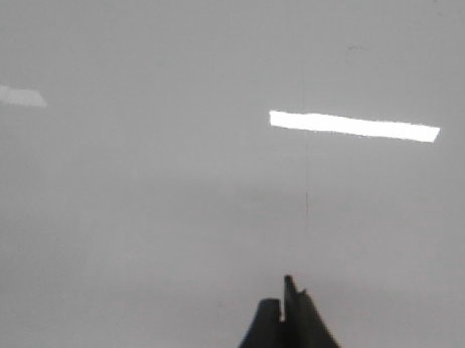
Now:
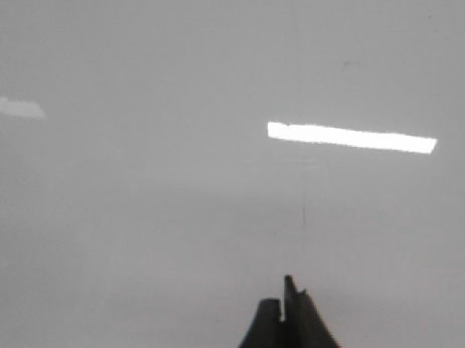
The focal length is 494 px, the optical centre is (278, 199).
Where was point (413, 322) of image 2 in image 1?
[416, 310]
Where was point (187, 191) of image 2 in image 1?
[190, 181]
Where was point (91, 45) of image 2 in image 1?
[91, 34]
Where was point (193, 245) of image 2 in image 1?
[196, 235]
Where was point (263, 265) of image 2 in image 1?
[266, 254]
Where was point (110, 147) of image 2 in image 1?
[111, 137]
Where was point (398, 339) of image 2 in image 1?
[401, 327]
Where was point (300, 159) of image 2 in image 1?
[303, 148]
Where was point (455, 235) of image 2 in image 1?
[458, 224]
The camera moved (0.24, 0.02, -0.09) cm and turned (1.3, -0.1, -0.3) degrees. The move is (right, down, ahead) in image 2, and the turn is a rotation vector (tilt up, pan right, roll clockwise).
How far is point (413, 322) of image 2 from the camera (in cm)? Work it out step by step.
In image 1: (416, 310)
Lens distortion: small
Corrected for the turn = (416, 310) rotated by (-1.3, 0.1, 0.3) degrees = (417, 323)
Disparity in x = 417 − 413 = 4 px, too small to triangulate
Estimated depth ≈ 31.5 cm
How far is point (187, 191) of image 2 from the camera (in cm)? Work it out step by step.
In image 1: (190, 181)
Lens distortion: small
Corrected for the turn = (190, 181) rotated by (-1.3, 0.1, 0.3) degrees = (191, 192)
Disparity in x = 191 − 187 = 4 px, too small to triangulate
Estimated depth ≈ 31.8 cm
